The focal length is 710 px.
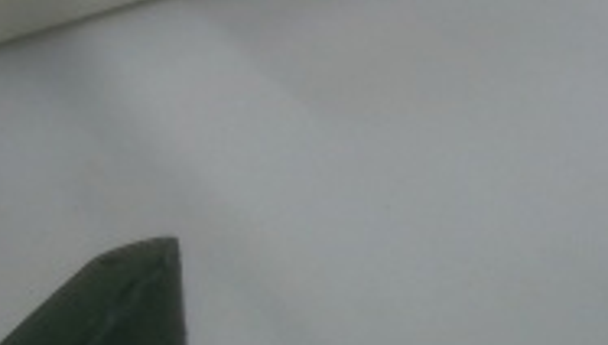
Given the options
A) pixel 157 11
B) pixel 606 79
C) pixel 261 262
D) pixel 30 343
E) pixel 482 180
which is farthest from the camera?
pixel 157 11

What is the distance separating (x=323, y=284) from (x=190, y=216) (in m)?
0.061

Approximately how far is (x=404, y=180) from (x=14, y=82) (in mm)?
191

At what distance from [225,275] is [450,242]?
3.14 inches

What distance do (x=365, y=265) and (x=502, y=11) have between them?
18.3 cm

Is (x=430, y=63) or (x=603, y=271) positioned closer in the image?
(x=603, y=271)

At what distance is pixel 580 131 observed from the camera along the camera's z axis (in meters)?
0.288

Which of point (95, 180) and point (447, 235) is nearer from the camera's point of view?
point (447, 235)

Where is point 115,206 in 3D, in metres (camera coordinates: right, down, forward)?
(-0.071, 0.013, 0.276)

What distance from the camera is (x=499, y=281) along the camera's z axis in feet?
0.764

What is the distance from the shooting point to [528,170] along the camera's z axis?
0.273 metres

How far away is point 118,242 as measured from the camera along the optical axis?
262mm

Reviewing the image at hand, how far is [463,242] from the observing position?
0.813 feet

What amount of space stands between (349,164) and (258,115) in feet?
0.168

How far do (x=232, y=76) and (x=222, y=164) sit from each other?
6.1 centimetres

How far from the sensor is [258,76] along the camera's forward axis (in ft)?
1.095

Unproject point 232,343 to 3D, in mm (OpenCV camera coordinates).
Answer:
(-22, 55, 225)

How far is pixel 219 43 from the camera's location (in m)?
0.356

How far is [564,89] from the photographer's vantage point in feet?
1.017

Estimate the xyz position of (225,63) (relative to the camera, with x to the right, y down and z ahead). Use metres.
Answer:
(-0.036, -0.051, 0.343)

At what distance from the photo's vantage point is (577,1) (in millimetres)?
364

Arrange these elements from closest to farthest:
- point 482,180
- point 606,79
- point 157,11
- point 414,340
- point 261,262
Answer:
point 414,340, point 261,262, point 482,180, point 606,79, point 157,11

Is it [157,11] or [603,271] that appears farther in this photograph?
[157,11]
